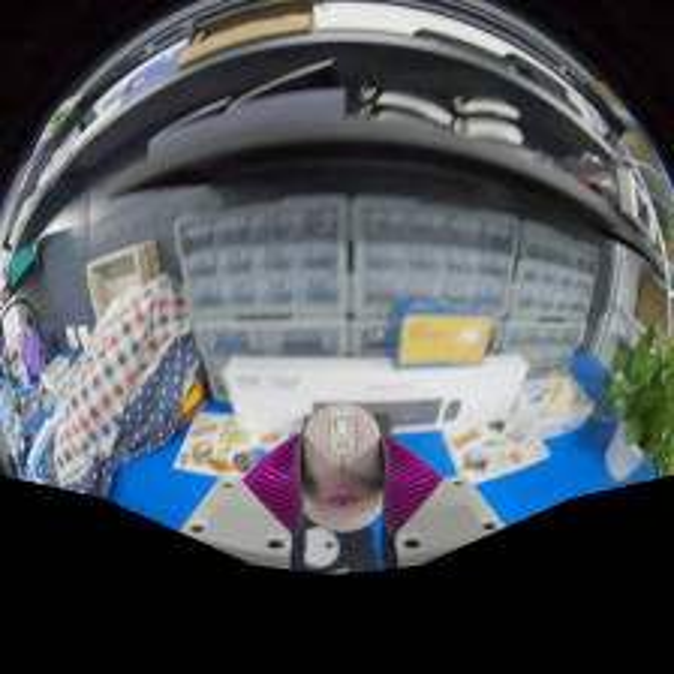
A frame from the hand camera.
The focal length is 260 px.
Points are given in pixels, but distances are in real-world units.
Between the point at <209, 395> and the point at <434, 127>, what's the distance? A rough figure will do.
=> 629 millimeters.
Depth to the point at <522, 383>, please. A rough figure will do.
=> 405 millimeters.
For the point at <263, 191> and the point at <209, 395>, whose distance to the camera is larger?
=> The point at <209, 395>.
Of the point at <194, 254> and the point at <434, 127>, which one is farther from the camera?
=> The point at <194, 254>.
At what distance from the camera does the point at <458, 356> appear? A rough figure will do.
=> 379 millimeters.
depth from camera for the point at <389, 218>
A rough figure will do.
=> 347 millimeters.
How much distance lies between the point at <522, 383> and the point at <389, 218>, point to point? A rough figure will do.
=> 384 millimeters.
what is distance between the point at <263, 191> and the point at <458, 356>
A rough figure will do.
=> 484 millimeters.
